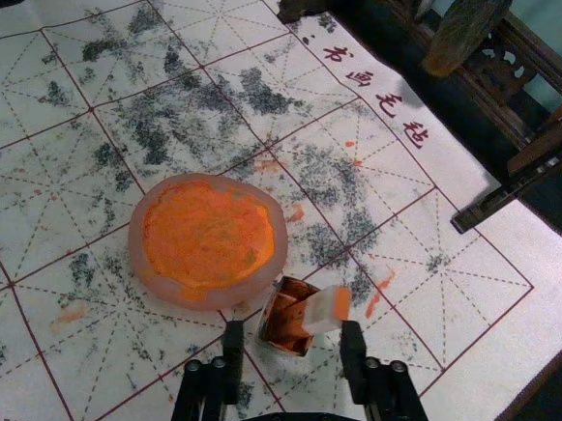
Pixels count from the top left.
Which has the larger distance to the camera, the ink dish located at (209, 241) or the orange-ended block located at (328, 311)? ink dish
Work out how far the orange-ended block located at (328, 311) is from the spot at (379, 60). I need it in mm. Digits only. 269
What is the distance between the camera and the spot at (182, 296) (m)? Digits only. 0.228
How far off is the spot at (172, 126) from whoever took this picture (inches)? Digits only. 11.7
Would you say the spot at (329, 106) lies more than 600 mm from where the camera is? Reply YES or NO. NO
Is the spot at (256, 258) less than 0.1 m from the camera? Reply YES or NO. NO
